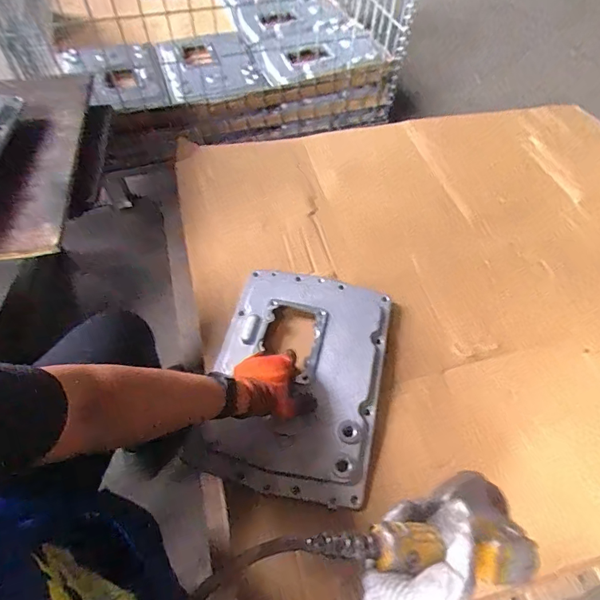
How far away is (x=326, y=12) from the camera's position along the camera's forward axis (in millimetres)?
1300

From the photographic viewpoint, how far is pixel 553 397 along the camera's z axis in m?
0.702

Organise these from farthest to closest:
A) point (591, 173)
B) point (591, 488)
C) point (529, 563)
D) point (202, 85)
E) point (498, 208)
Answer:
1. point (202, 85)
2. point (591, 173)
3. point (498, 208)
4. point (591, 488)
5. point (529, 563)

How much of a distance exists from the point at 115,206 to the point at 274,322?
842mm

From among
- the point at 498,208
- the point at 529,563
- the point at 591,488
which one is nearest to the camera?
the point at 529,563

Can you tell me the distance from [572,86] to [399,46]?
1.278 metres

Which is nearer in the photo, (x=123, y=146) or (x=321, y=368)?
(x=321, y=368)

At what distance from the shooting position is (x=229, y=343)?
714mm

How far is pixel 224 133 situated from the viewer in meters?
1.272

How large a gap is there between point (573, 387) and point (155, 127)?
4.078 feet

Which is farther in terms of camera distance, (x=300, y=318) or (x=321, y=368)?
(x=300, y=318)

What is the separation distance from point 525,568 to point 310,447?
30.5 cm

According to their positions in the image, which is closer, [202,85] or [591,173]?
[591,173]

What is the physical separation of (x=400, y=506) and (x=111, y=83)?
49.65 inches

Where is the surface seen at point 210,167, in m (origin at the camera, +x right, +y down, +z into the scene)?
(-0.225, -0.332, 1.002)

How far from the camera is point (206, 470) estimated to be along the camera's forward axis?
620 millimetres

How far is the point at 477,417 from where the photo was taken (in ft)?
2.258

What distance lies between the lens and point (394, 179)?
3.253 feet

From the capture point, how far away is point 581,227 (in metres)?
0.918

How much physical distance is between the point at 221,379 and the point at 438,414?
1.294 ft

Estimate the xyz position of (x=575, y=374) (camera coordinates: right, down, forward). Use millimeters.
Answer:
(498, 134, 725)

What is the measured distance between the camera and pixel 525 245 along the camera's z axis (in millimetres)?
869

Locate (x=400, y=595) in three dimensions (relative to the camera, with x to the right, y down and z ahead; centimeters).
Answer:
(8.4, 24.7, 33.5)
